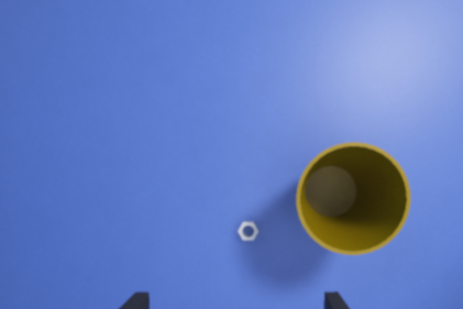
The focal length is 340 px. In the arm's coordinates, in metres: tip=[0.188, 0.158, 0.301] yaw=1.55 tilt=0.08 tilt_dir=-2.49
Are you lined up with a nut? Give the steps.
Nut: pixel (247, 236)
Going straight down, the gripper lands at: (260, 227)
Offset right in the picture: about -0.013 m
Offset up in the picture: about -0.008 m
Picture right, in the arm's axes = (cos(yaw), sin(yaw)) = (cos(1.55), sin(1.55)) = (0.021, 1.000)
Picture up, in the arm's axes = (-sin(yaw), cos(yaw)) = (-1.000, 0.021)
Move = offset right * picture right + offset up * picture up = -0.013 * (0.021, 1.000) + (-0.008) * (-1.000, 0.021) = (0.008, -0.013) m
Goal = tip + move = (0.188, 0.158) + (0.008, -0.013) = (0.196, 0.145) m
Length of the move = sqrt(0.008^2 + (-0.013)^2) = 0.015 m
Lined up (within 0.02 m)? 0.015 < 0.02, so yes
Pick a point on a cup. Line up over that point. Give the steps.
Cup: pixel (353, 198)
Going straight down, the gripper lands at: (260, 227)
Offset right in the picture: about 0.099 m
Offset up in the picture: about 0.033 m
Picture right, in the arm's axes = (cos(yaw), sin(yaw)) = (cos(1.55), sin(1.55)) = (0.021, 1.000)
Picture up, in the arm's axes = (-sin(yaw), cos(yaw)) = (-1.000, 0.021)
Move = offset right * picture right + offset up * picture up = 0.099 * (0.021, 1.000) + 0.033 * (-1.000, 0.021) = (-0.031, 0.100) m
Goal = tip + move = (0.188, 0.158) + (-0.031, 0.100) = (0.157, 0.258) m
Length of the move = sqrt((-0.031)^2 + 0.100^2) = 0.105 m
Already lined up (within 0.02 m)? 0.105 >= 0.02, so no
